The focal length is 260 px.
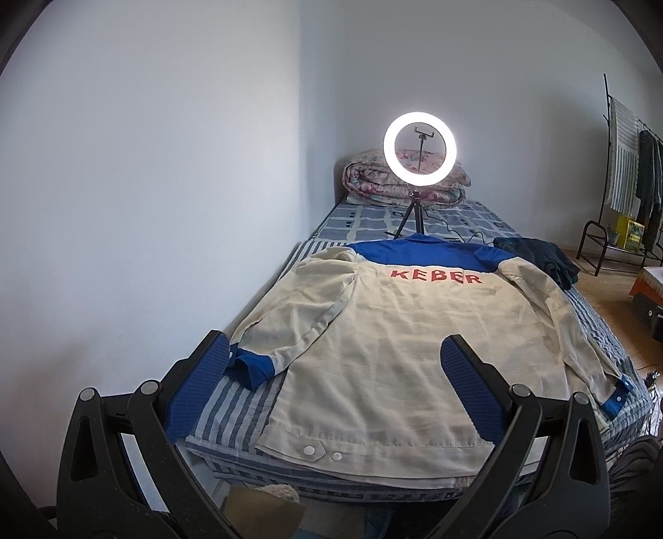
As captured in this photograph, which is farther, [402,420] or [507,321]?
[507,321]

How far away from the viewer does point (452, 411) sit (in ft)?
1.037

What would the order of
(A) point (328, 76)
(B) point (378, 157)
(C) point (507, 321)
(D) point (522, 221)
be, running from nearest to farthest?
(C) point (507, 321)
(A) point (328, 76)
(B) point (378, 157)
(D) point (522, 221)

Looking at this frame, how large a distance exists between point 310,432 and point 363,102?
75.52 inches

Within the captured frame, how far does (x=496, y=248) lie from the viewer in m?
0.759

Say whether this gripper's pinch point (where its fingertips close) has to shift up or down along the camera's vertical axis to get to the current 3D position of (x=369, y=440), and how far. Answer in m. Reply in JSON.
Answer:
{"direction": "down", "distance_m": 0.212}

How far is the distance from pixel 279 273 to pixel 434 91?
175.5 cm

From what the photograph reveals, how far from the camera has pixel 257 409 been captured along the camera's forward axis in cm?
34.7

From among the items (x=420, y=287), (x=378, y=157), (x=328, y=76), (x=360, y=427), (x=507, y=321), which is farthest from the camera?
(x=378, y=157)

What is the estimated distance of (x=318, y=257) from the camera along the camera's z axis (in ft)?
2.647

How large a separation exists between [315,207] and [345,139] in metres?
0.874

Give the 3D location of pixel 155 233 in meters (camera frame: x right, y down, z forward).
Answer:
(-0.249, -0.043, 0.298)

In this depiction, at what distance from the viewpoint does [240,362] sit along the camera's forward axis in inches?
15.53

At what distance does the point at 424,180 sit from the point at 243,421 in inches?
36.08

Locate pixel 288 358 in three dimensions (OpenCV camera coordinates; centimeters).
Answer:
(-7.8, 17.0, 43.4)

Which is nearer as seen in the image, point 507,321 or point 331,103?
point 507,321

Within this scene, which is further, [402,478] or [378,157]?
[378,157]

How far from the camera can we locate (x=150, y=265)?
0.292 m

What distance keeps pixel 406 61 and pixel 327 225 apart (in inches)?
57.24

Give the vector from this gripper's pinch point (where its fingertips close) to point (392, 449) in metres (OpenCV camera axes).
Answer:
(0.084, 0.220, 0.144)

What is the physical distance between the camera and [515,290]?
1.900ft

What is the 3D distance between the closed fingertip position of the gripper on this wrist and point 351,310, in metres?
0.445

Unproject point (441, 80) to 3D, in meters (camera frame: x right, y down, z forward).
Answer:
(0.828, -1.376, 1.421)

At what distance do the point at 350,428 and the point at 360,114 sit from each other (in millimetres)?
1867

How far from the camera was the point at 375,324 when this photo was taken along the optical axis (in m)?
0.525

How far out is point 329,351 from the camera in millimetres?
458

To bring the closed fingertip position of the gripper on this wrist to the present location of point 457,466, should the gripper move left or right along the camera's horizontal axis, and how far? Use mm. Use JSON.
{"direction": "right", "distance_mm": 171}
